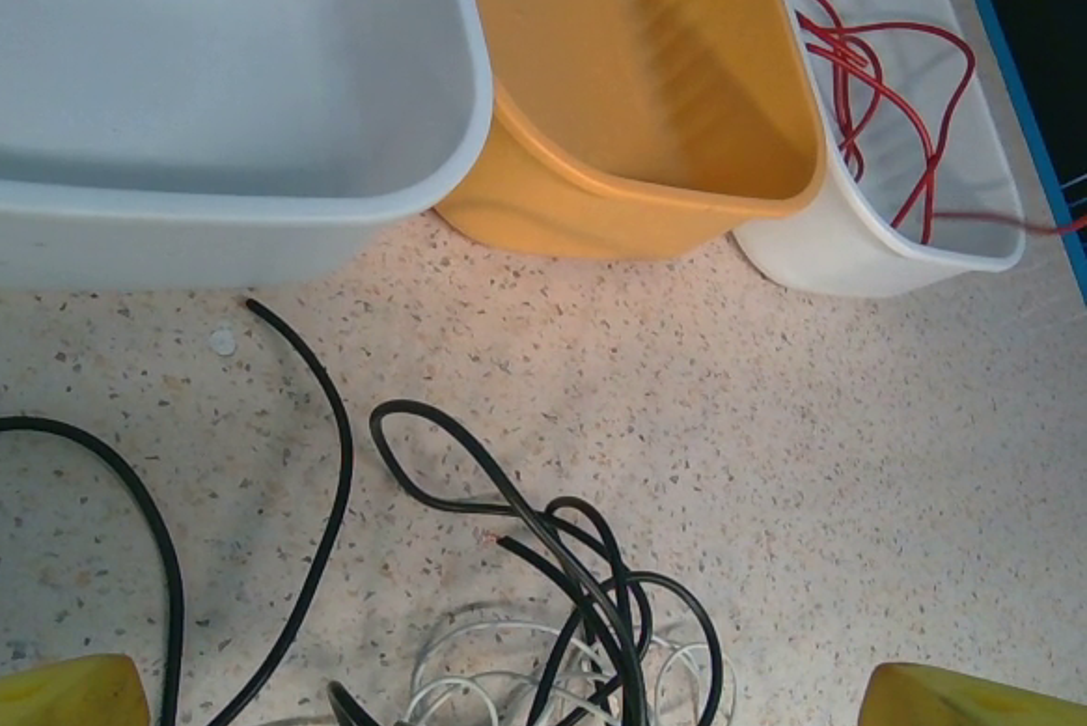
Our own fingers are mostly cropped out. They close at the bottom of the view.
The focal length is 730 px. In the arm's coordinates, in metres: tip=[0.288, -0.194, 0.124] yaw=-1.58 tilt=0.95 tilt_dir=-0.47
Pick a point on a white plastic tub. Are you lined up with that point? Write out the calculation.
White plastic tub: at (94, 137)
Spot straight below the gripper: (264, 696)
Offset right in the picture ≈ -0.064 m
Offset up in the picture ≈ 0.142 m
Picture right, in the arm's axes = (cos(yaw), sin(yaw)) = (cos(-1.58), sin(-1.58)) = (-0.009, -1.000)
Picture up, in the arm's axes = (-sin(yaw), cos(yaw)) = (1.000, -0.009)
Move = offset right * picture right + offset up * picture up = -0.064 * (-0.009, -1.000) + 0.142 * (1.000, -0.009) = (0.143, 0.063) m
Target = tip + move = (0.288, -0.194) + (0.143, 0.063) = (0.431, -0.131) m
Length of the move = sqrt(0.143^2 + 0.063^2) = 0.156 m
Lined up (within 0.02 m)? 0.156 >= 0.02, so no
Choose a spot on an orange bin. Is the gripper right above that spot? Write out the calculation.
Orange bin: at (659, 124)
Spot straight below the gripper: (264, 696)
Offset right in the picture ≈ 0.144 m
Offset up in the picture ≈ 0.241 m
Picture right, in the arm's axes = (cos(yaw), sin(yaw)) = (cos(-1.58), sin(-1.58)) = (-0.009, -1.000)
Picture up, in the arm's axes = (-sin(yaw), cos(yaw)) = (1.000, -0.009)
Move = offset right * picture right + offset up * picture up = 0.144 * (-0.009, -1.000) + 0.241 * (1.000, -0.009) = (0.240, -0.146) m
Target = tip + move = (0.288, -0.194) + (0.240, -0.146) = (0.528, -0.340) m
Length of the move = sqrt(0.240^2 + (-0.146)^2) = 0.281 m
Lined up (within 0.02 m)? 0.281 >= 0.02, so no
